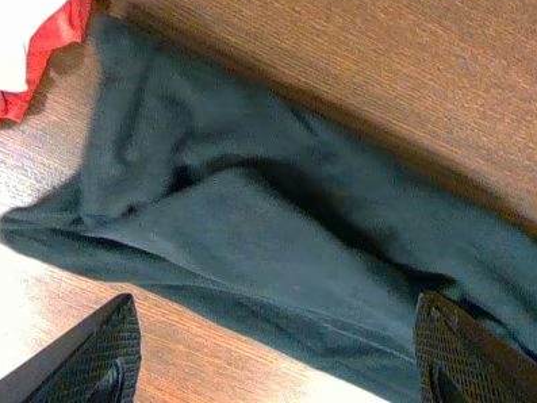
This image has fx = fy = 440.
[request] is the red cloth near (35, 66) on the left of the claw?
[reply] yes
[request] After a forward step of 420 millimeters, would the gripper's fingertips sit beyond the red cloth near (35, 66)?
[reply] yes
